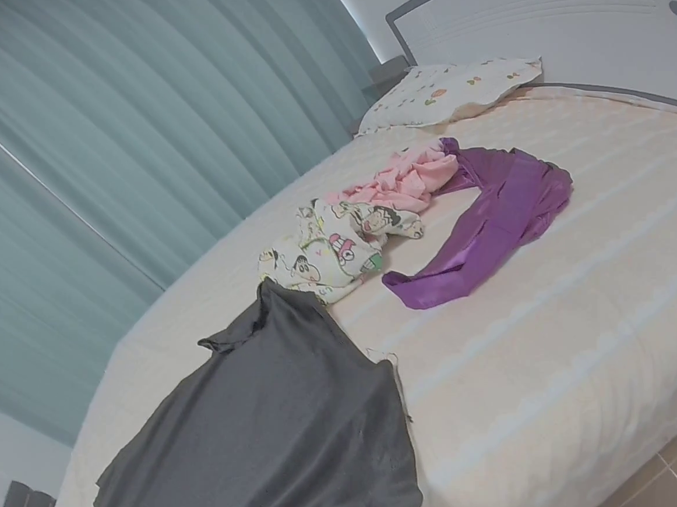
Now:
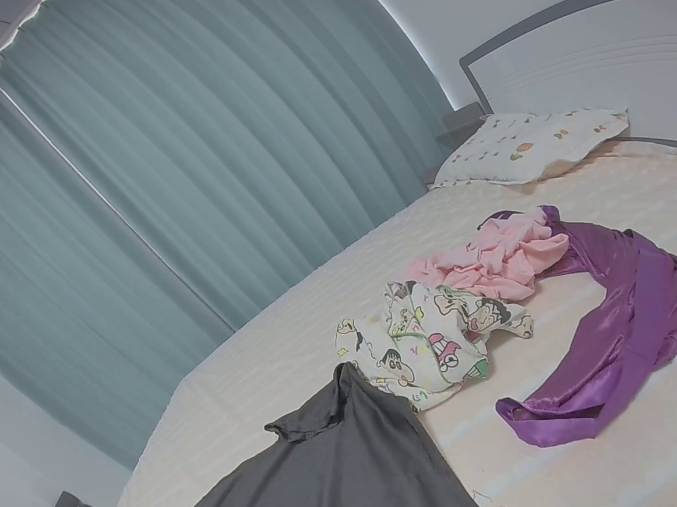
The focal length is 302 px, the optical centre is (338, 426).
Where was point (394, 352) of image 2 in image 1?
[302, 257]
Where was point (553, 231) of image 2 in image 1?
[445, 155]
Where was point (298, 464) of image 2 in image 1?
[227, 370]
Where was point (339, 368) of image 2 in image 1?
[261, 285]
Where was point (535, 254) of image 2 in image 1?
[427, 173]
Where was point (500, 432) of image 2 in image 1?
[391, 305]
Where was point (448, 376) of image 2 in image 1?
[347, 270]
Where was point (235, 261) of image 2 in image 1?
[163, 218]
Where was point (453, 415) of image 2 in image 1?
[354, 302]
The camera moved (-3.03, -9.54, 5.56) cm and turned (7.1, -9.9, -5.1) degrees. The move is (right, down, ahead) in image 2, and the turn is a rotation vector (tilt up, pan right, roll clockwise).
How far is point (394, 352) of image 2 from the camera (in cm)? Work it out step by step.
Same point in image 1: (302, 257)
Lens distortion: too large to triangulate
Estimated depth ≈ 35.0 cm
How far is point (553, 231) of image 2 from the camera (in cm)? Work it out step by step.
Same point in image 1: (445, 155)
Lens distortion: too large to triangulate
Estimated depth ≈ 34.0 cm
